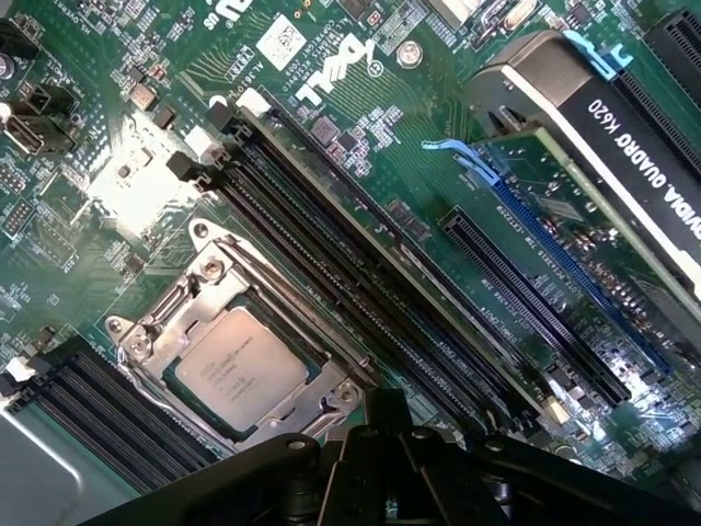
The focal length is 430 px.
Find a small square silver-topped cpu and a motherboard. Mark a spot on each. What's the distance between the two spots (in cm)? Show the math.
Small square silver-topped cpu: at (242, 372), depth ≈ 16.4 cm
Motherboard: at (346, 158), depth ≈ 14.7 cm
Difference across the image ≈ 8.7 cm
Depth difference = 16.4 - 14.7 = 1.7 cm
Total distance = √(difference across the image² + depth difference²) = √(8.7² + 1.7²) = 8.9 cm
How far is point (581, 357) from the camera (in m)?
0.149
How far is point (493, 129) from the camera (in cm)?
11.3
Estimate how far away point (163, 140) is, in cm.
15.2
